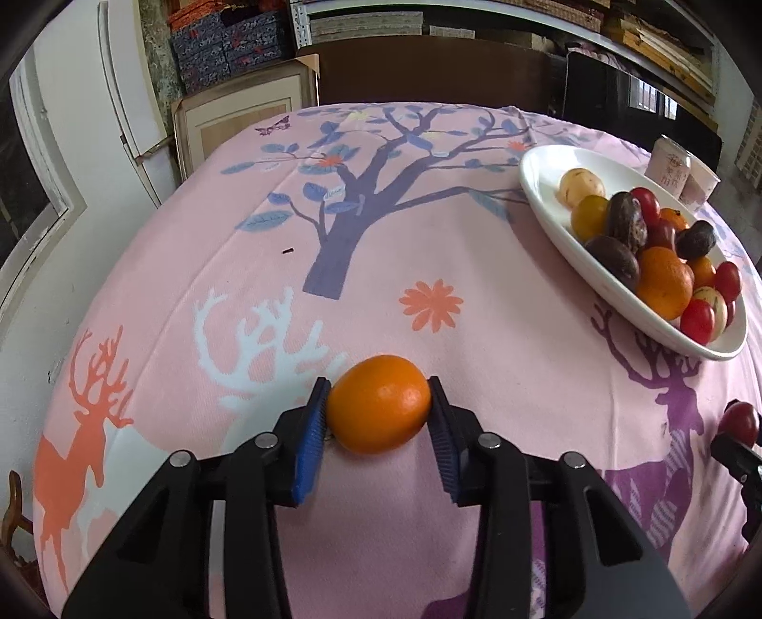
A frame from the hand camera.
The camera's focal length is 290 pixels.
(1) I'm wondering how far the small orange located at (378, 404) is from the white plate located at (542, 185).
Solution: 0.218 metres
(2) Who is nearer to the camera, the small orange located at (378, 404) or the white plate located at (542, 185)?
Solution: the small orange
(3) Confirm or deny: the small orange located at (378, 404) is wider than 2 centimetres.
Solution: yes
